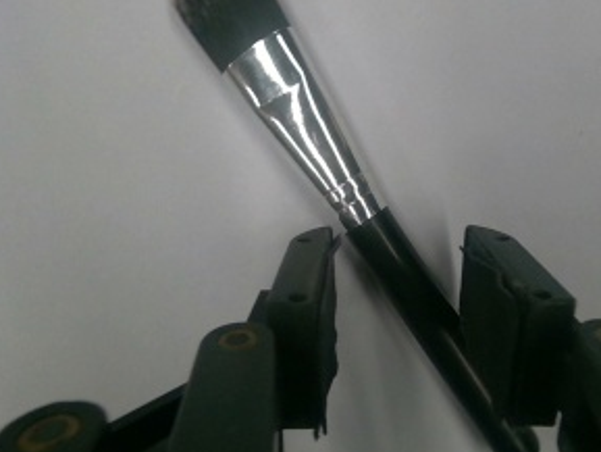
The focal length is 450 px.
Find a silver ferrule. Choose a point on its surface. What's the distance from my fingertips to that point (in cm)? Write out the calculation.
Where the fingertips would meet: pixel (394, 259), depth ~ 11.2 cm
Silver ferrule: pixel (273, 78), depth ~ 10.5 cm
Ahead = object depth - fingertip depth = 10.5 - 11.2 = -0.7 cm
Right of the fingertips ~ -2.9 cm
Down from the fingertips ~ -4.2 cm
Distance = sqrt(ahead**2 + right**2 + down**2) = sqrt((-0.7)**2 + (-2.9)**2 + (-4.2)**2) = 5.2 cm
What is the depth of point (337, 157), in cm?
10.3
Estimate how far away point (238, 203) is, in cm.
11.5
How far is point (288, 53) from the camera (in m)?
0.10
